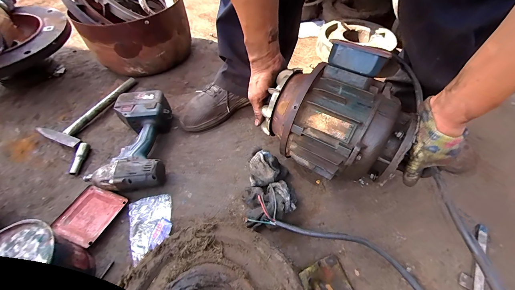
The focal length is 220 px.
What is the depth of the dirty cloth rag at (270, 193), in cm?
44.2
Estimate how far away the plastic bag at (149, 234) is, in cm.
42.0
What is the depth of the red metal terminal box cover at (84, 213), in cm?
43.9
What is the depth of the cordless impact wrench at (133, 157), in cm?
51.0
